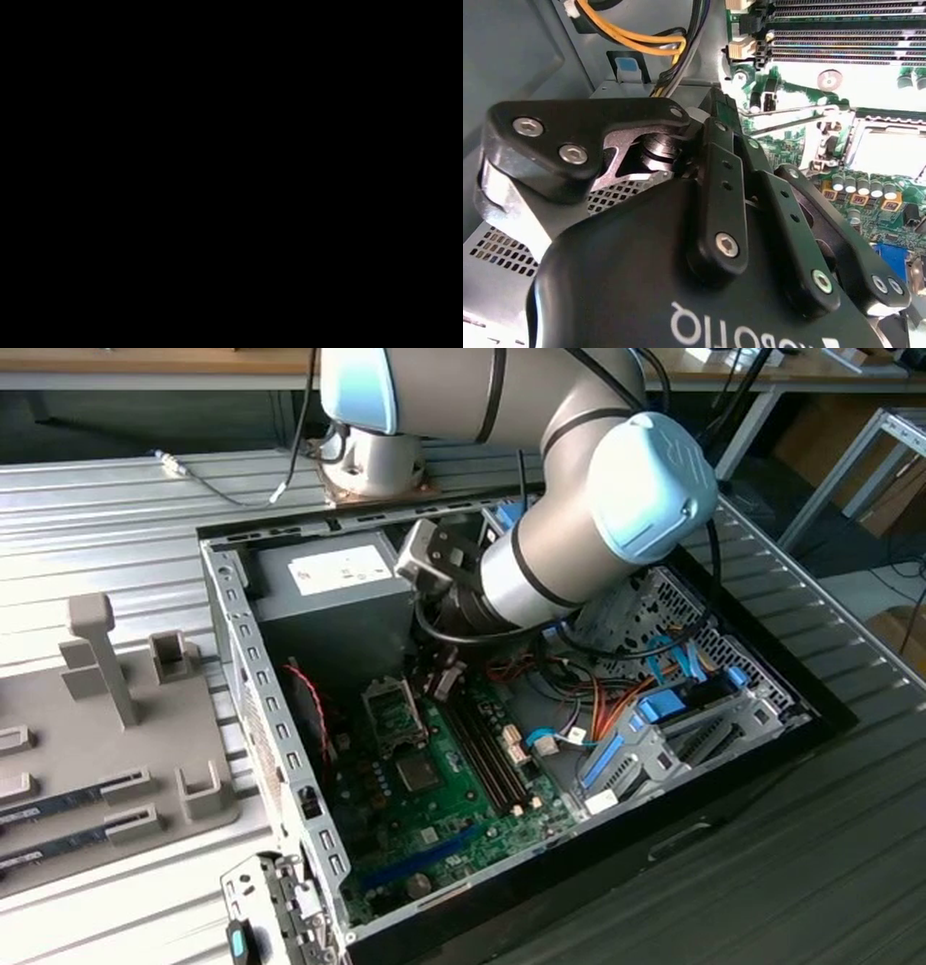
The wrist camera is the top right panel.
depth at the motherboard at pixel (810, 117): 153 mm.
sensor-to-point (913, 24) distance: 108 mm.
closer to viewer point (697, 80) vs point (840, 250): Point (840, 250).
distance from camera to point (780, 93): 153 mm.
camera depth of point (845, 66): 131 mm.
point (838, 31) depth value: 116 mm.
point (700, 207) depth: 79 mm.
